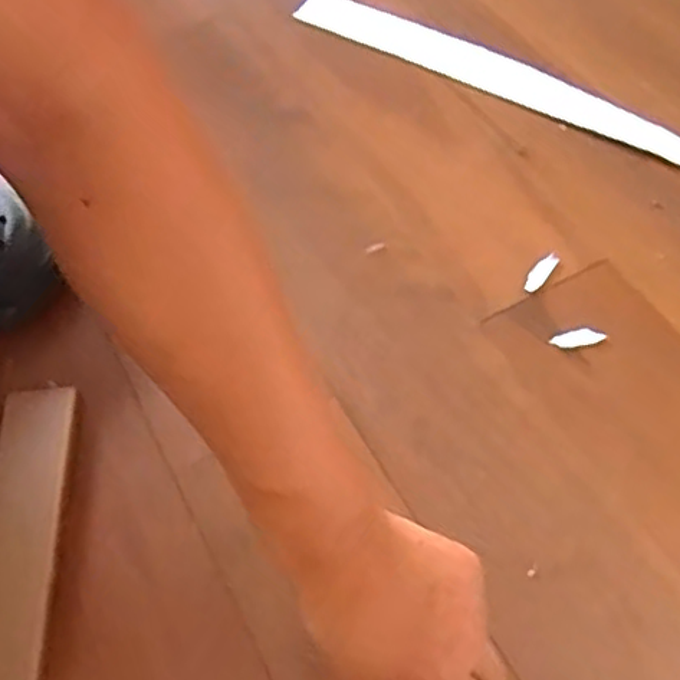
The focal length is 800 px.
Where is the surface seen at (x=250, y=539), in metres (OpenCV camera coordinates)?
(-0.056, 0.126, 0.511)

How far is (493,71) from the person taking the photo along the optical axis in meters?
0.746

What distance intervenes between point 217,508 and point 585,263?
0.332 meters

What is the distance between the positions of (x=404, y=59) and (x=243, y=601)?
521 millimetres

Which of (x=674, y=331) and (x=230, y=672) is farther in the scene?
(x=674, y=331)

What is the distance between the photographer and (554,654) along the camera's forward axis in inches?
18.31

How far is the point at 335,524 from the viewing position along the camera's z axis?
395 millimetres

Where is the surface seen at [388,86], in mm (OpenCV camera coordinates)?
(46, -238, 753)

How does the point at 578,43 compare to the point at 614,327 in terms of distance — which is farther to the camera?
the point at 578,43

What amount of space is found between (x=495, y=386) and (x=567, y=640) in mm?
176

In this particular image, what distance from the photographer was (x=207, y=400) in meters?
0.366

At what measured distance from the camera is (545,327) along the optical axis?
23.23 inches

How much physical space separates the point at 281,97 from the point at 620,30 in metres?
0.338

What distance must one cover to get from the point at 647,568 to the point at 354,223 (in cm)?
33.5

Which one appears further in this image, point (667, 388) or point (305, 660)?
point (667, 388)

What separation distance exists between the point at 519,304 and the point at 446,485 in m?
0.156

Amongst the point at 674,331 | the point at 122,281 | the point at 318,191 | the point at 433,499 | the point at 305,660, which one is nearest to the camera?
the point at 122,281

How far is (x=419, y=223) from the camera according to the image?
0.654m

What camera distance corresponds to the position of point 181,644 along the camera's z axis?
481 mm

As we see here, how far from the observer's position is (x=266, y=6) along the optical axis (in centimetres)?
81.2

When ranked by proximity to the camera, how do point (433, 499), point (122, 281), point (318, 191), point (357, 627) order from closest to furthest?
point (122, 281), point (357, 627), point (433, 499), point (318, 191)

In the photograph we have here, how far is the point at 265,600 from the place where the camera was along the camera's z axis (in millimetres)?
488

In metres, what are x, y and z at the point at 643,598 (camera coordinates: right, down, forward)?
(0.183, 0.156, 0.480)
